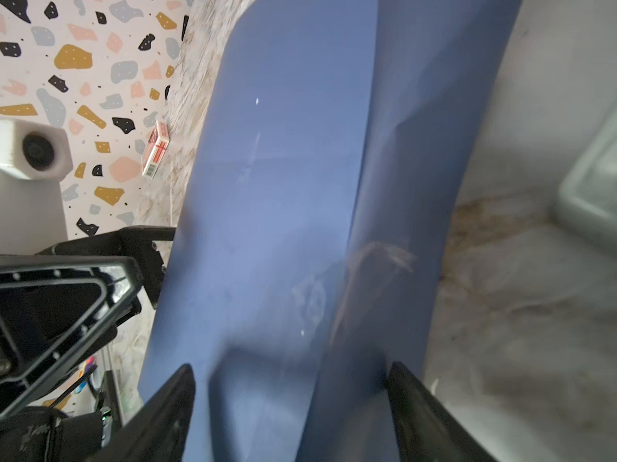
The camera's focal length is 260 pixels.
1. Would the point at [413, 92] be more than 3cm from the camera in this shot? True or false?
true
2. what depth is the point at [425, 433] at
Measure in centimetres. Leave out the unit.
6.7
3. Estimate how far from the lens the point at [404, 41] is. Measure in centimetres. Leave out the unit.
8.0
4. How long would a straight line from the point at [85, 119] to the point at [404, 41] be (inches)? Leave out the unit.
26.3
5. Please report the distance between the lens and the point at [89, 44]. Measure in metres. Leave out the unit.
0.477
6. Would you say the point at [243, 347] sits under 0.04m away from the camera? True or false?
false
